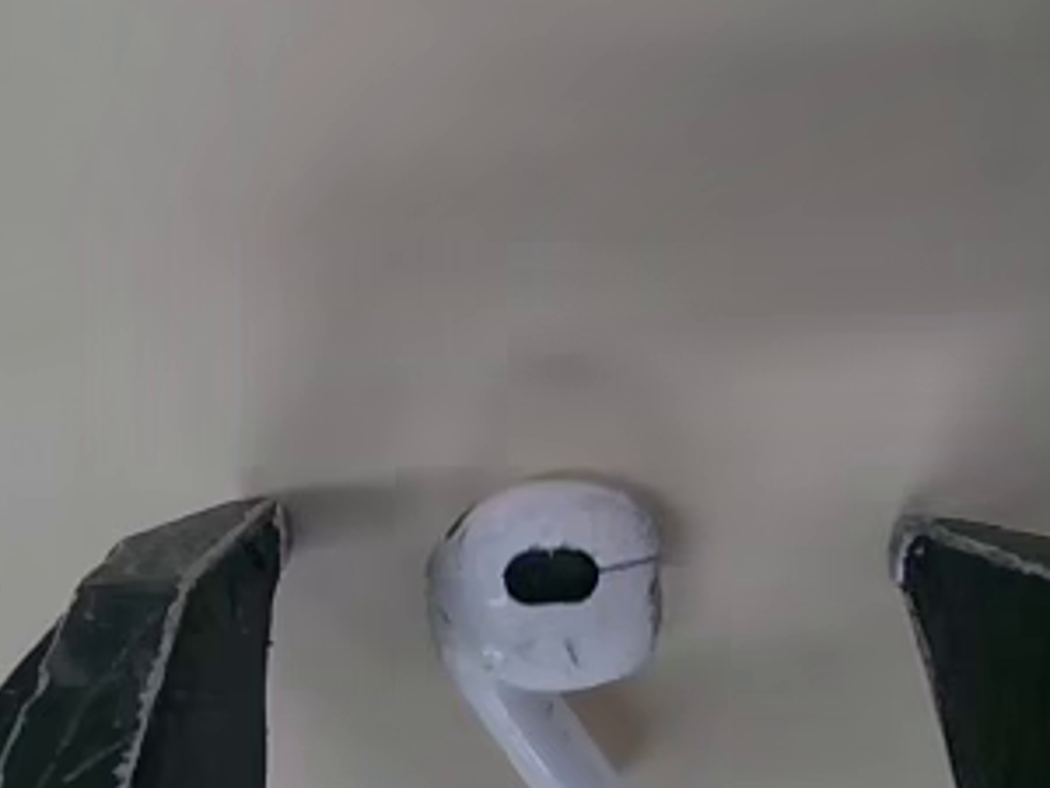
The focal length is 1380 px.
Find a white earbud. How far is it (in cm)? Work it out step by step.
Location: (544, 576)
Edges: (446, 663), (642, 663)
Size in the image = 642 − 446 = 196 px
Real size ≈ 1.6 cm
Depth = focal length × real size ÷ size in the image = 1380 × 1.6 ÷ 196 = 11.3 cm
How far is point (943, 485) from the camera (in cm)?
10.7
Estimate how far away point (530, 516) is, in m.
0.10
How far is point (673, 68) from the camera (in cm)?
9.7
